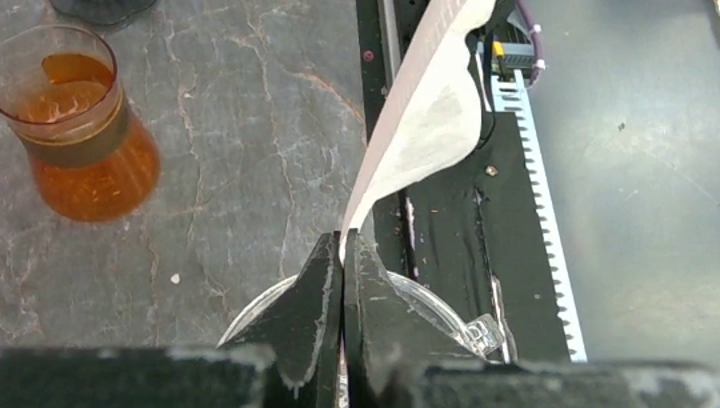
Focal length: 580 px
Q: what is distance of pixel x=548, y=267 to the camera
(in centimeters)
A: About 46.9 cm from the camera.
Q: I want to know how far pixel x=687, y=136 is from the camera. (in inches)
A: Estimated at 21.6 in.
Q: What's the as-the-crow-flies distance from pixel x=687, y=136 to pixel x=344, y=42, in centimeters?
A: It comes to 33.9 cm.
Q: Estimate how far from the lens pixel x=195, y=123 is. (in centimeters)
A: Approximately 47.0 cm.
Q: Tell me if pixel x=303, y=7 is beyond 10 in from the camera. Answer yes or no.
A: Yes.
